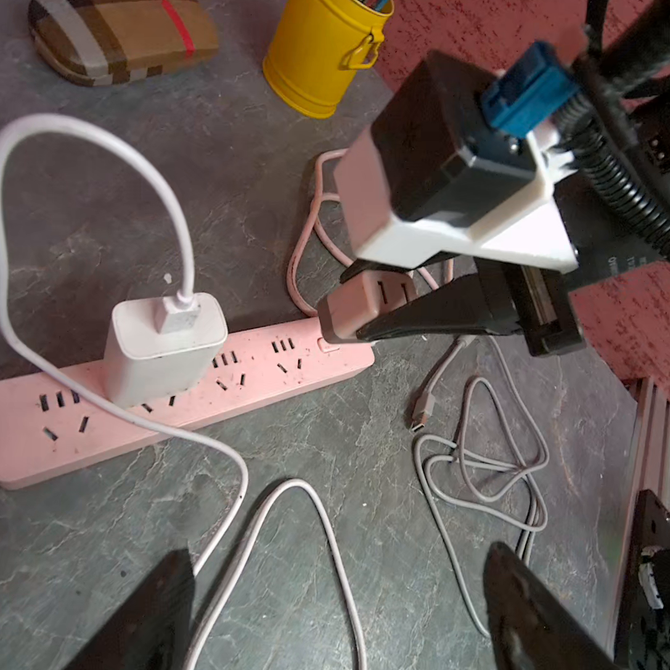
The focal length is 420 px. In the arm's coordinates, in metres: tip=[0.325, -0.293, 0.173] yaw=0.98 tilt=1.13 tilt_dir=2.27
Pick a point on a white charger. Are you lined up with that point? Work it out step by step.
White charger: pixel (167, 339)
Spot straight below the gripper: (179, 598)
Offset right in the picture ≈ -0.042 m
Offset up in the picture ≈ 0.084 m
Picture right, in the arm's axes = (cos(yaw), sin(yaw)) = (cos(0.98), sin(0.98)) = (0.557, 0.830)
Picture up, in the arm's axes = (-sin(yaw), cos(yaw)) = (-0.830, 0.557)
Move = offset right * picture right + offset up * picture up = -0.042 * (0.557, 0.830) + 0.084 * (-0.830, 0.557) = (-0.093, 0.012) m
Target = tip + move = (0.325, -0.293) + (-0.093, 0.012) = (0.232, -0.281) m
Distance to move = sqrt((-0.093)^2 + 0.012^2) = 0.094 m
Lined up (within 0.02 m)? 0.094 >= 0.02, so no
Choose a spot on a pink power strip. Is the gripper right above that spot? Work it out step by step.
Pink power strip: pixel (48, 434)
Spot straight below the gripper: (179, 598)
Offset right in the picture ≈ -0.077 m
Offset up in the picture ≈ 0.057 m
Picture right, in the arm's axes = (cos(yaw), sin(yaw)) = (cos(0.98), sin(0.98)) = (0.557, 0.830)
Picture up, in the arm's axes = (-sin(yaw), cos(yaw)) = (-0.830, 0.557)
Move = offset right * picture right + offset up * picture up = -0.077 * (0.557, 0.830) + 0.057 * (-0.830, 0.557) = (-0.090, -0.032) m
Target = tip + move = (0.325, -0.293) + (-0.090, -0.032) = (0.235, -0.325) m
Distance to move = sqrt((-0.090)^2 + (-0.032)^2) = 0.096 m
Lined up (within 0.02 m)? 0.096 >= 0.02, so no
